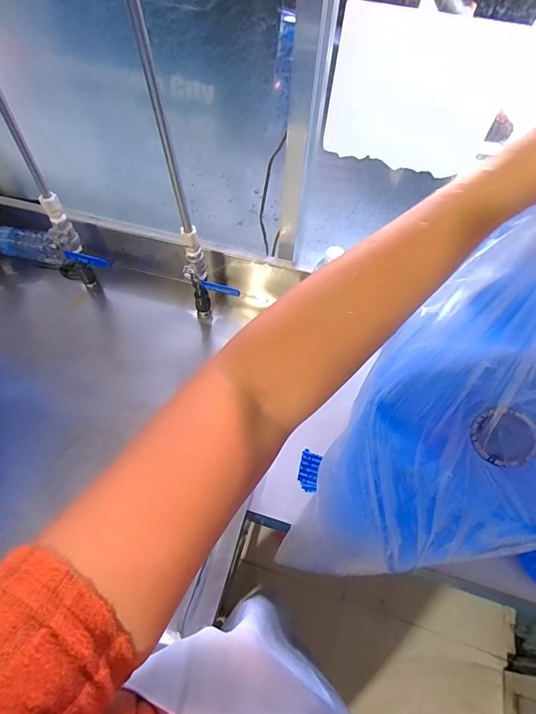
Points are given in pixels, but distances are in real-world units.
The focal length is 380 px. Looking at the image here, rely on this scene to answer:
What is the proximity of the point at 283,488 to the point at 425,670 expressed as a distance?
106.0 centimetres

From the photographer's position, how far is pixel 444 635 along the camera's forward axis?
1232mm

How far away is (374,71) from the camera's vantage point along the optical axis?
46.7 centimetres

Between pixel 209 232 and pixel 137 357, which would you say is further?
pixel 137 357

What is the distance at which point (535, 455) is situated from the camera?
0.737 feet

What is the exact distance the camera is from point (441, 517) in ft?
1.03

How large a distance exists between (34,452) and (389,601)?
3.951 feet

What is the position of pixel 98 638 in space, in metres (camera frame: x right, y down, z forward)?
(-0.069, 0.115, 0.155)

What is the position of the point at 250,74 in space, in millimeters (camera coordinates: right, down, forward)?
(-27, -421, 564)

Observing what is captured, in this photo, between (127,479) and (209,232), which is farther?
(209,232)

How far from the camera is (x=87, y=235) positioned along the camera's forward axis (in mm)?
774

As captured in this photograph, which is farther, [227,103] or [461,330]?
[227,103]

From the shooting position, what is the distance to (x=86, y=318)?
82.6 centimetres

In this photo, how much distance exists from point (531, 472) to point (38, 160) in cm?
72.1

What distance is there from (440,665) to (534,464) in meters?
1.38

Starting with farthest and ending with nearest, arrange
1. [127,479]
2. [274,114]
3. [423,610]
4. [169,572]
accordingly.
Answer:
1. [423,610]
2. [274,114]
3. [127,479]
4. [169,572]

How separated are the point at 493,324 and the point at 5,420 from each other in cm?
83.3

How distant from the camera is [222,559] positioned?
20.45 inches

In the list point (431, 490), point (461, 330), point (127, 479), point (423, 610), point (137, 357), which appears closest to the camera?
point (127, 479)

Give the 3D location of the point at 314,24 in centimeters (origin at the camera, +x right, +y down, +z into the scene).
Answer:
(5.3, -38.0, 43.3)

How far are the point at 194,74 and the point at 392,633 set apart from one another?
1614 millimetres

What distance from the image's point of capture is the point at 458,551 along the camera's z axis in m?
0.35

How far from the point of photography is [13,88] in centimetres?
51.4
